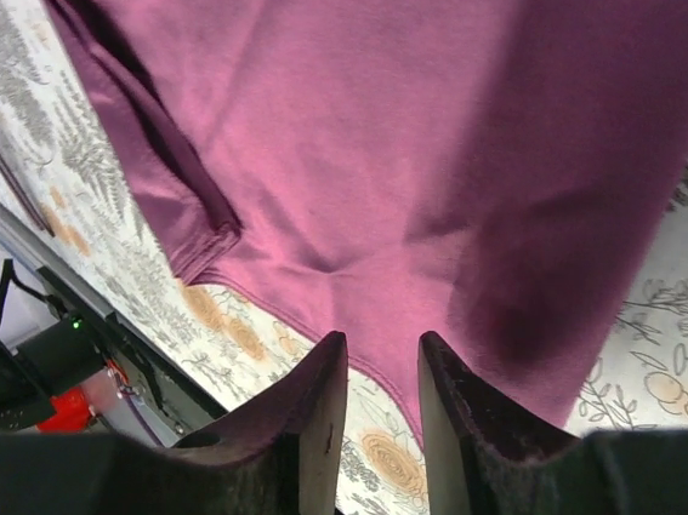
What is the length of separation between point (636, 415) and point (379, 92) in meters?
0.111

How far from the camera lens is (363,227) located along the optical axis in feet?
0.555

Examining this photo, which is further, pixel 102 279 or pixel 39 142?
pixel 102 279

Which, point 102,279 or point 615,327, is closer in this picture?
point 615,327

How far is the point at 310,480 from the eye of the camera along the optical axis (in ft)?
0.250

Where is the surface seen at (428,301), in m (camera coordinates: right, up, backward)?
(0.027, -0.014, -0.164)

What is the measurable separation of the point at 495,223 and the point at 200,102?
0.403 feet

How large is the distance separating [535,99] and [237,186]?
0.129 meters

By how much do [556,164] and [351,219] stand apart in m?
0.075

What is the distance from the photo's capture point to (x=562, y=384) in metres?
0.142

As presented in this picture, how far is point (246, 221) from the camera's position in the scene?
216 mm

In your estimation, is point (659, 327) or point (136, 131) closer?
point (659, 327)

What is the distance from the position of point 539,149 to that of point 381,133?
47 mm

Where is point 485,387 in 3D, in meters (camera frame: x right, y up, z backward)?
(0.027, -0.024, -0.096)

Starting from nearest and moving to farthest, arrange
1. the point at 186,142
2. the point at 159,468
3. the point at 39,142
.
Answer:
the point at 159,468
the point at 186,142
the point at 39,142

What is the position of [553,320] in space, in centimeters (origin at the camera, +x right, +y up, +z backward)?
(5.5, -1.6, -13.3)

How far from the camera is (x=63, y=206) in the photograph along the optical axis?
0.411 metres

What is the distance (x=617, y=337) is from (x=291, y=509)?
0.099 meters

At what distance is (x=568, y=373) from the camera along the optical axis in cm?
13.9

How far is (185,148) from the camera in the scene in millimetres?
217

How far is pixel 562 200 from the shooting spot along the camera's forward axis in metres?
0.115

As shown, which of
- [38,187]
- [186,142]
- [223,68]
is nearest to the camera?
[223,68]

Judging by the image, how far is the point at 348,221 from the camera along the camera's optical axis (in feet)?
0.568
